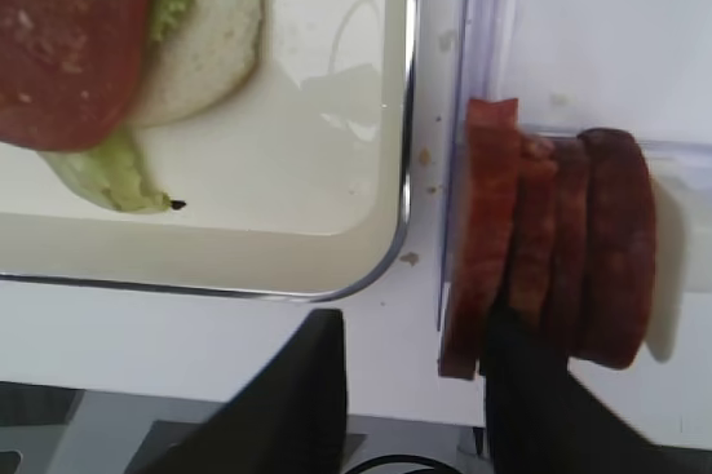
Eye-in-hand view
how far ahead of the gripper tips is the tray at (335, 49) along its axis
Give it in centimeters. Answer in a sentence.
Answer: The tray at (335, 49) lies ahead of the gripper tips, along the gripper axis, by 8.4 cm.
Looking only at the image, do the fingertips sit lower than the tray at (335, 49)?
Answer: Yes.
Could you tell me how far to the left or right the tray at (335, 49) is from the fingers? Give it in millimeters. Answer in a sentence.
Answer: Seen from the wrist camera, the tray at (335, 49) is offset from the fingertips by 23 mm left.
